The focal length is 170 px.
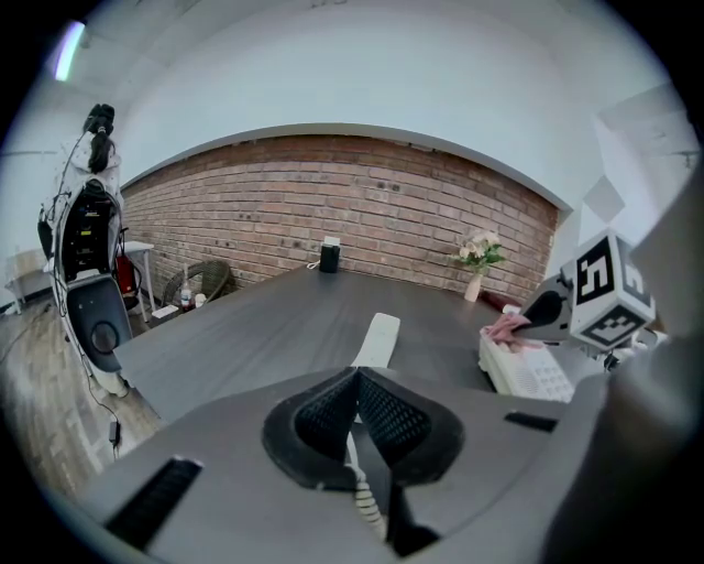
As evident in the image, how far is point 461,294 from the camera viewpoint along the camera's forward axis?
0.769 meters

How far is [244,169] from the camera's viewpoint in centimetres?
77.5

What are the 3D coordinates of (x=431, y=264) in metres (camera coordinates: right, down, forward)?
(0.387, -0.090, 0.787)

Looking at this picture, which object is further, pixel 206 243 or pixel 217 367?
pixel 206 243

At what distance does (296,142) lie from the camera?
2.335ft

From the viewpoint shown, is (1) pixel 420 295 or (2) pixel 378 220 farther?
(2) pixel 378 220

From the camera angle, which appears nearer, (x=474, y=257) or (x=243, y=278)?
(x=474, y=257)

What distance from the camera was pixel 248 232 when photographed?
0.865 meters

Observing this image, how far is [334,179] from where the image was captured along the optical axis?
29.35 inches

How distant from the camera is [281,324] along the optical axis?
0.285 m

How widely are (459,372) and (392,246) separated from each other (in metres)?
0.654

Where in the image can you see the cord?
(360, 486)

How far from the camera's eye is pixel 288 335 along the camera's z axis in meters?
0.261

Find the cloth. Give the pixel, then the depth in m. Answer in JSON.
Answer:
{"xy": [506, 327], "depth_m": 0.188}

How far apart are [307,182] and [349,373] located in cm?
91.6

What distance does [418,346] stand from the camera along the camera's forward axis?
0.958 ft

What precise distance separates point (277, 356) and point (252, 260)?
89.1 centimetres

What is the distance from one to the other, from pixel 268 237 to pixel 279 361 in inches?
33.16

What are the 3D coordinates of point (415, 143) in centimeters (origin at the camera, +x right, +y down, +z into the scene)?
(28.1, -64.9, 61.2)
